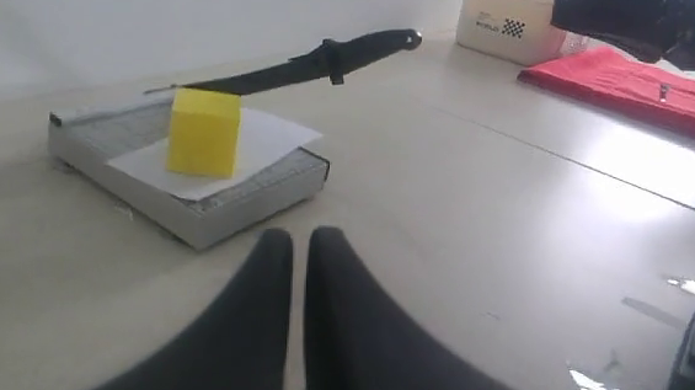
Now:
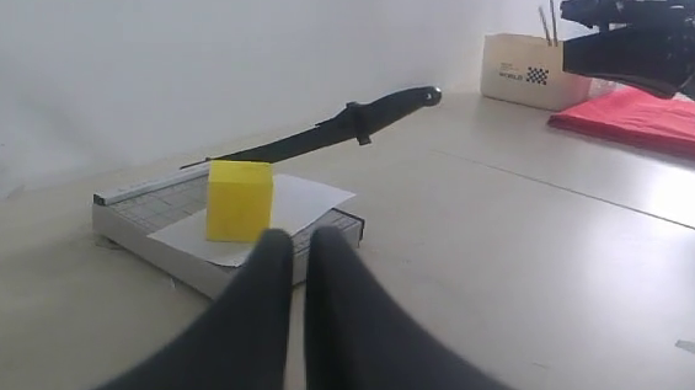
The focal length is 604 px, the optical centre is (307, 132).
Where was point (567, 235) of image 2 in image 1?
[528, 190]
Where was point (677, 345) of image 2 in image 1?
[623, 302]
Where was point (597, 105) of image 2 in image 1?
[567, 63]
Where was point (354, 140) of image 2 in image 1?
[327, 79]
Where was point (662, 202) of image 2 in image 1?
[621, 163]
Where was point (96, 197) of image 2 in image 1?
[53, 117]
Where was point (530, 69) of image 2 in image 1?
[507, 21]
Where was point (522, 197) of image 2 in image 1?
[487, 149]
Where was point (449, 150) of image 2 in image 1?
[420, 97]
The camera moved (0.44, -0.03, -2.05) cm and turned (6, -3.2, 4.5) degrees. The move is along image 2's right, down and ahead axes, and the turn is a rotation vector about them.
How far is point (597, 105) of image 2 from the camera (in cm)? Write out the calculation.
In image 1: (567, 63)
Lens distortion: small
With the camera's turn undone = (567, 63) rotated by (-6, 3.2, -4.5) degrees = (602, 104)
Shift in x = 602 - 597 = 5 px, too small to triangulate
Estimated depth: about 143.7 cm
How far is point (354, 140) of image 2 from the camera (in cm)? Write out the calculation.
In image 1: (327, 79)
Lens distortion: small
With the camera's turn undone = (327, 79) rotated by (-6, 3.2, -4.5) degrees = (359, 140)
Shift in x = 359 - 354 = 5 px, too small to triangulate
Estimated depth: about 101.2 cm
